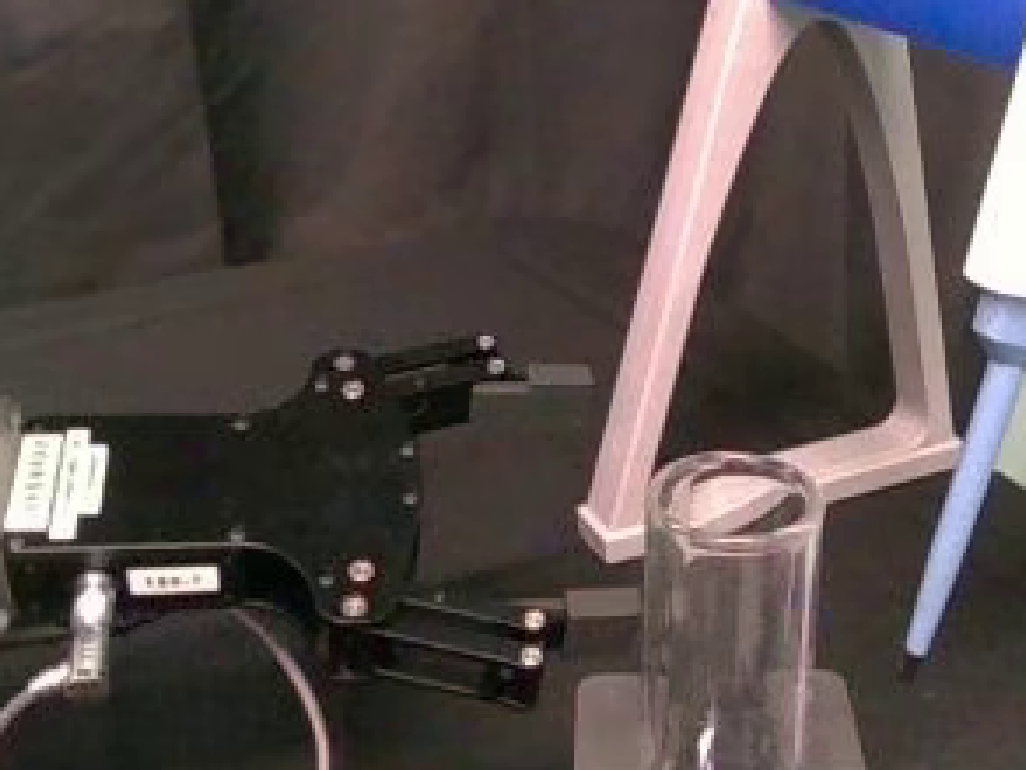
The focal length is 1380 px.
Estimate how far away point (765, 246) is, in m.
0.914
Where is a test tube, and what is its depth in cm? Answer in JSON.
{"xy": [730, 579], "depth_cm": 13.3}
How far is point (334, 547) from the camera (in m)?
0.327
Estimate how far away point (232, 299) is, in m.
0.729
